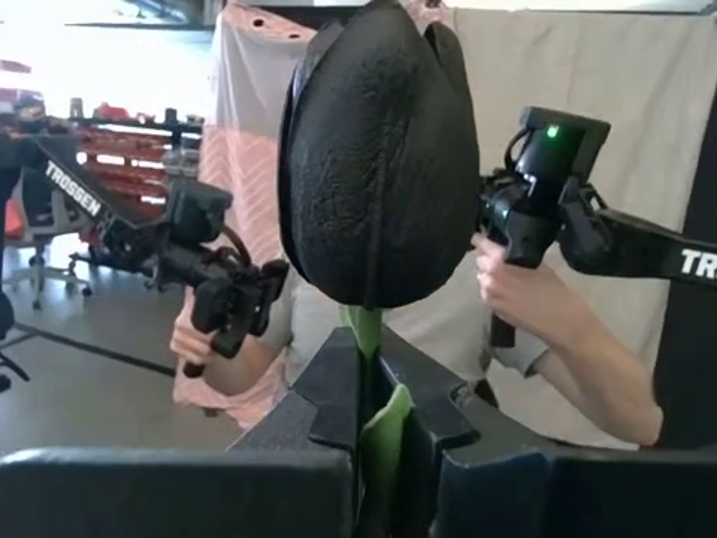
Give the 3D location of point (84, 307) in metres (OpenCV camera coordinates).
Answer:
(-1.859, 0.258, 3.129)

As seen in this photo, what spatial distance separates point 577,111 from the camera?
1.71 m

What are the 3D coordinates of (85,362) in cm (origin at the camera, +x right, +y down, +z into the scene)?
(-145.8, 49.9, 246.4)

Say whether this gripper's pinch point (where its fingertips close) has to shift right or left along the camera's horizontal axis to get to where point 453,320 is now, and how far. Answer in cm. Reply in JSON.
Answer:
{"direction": "right", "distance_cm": 15.0}

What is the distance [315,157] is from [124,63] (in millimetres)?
4527

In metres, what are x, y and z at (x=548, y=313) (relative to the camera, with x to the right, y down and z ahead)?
(0.198, 0.046, 0.523)

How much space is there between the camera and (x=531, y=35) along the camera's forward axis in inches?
65.96

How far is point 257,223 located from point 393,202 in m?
1.89

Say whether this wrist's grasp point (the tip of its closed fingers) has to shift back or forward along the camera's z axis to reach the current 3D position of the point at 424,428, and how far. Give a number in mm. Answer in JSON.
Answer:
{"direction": "back", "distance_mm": 44}

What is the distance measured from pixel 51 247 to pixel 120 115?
113.1 centimetres

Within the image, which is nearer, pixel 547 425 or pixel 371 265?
pixel 371 265

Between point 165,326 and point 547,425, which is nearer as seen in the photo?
point 547,425

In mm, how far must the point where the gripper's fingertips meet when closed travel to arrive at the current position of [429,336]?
708

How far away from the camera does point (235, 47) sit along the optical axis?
1.83 meters

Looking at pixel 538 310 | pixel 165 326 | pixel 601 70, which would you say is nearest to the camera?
pixel 538 310

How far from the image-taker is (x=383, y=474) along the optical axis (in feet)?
0.25

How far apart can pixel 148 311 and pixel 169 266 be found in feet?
9.60

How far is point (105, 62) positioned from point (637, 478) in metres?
4.67

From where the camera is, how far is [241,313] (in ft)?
1.93

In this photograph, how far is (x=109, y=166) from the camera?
3443 millimetres

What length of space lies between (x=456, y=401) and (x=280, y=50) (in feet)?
6.36

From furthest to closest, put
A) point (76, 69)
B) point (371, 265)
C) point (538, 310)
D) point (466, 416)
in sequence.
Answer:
point (76, 69), point (538, 310), point (371, 265), point (466, 416)

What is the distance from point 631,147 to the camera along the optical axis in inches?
67.77

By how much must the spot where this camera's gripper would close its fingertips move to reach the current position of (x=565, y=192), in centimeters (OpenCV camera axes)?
(18.3, -8.9, 33.9)

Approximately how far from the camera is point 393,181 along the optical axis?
0.09 metres

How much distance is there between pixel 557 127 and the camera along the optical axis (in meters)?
0.45
